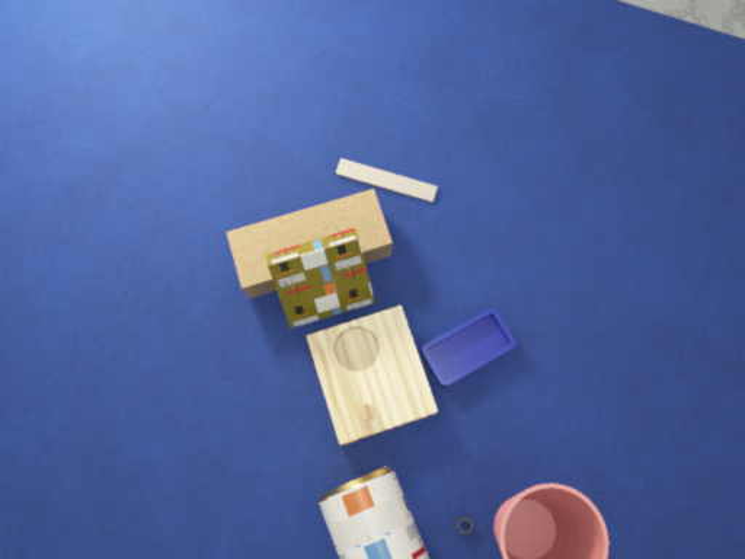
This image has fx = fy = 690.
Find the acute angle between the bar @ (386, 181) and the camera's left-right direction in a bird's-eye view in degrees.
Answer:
18 deg
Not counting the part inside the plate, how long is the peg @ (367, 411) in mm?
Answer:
10 mm
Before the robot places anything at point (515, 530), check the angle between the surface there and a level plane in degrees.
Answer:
0 deg
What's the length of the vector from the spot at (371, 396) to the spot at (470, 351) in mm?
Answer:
100 mm
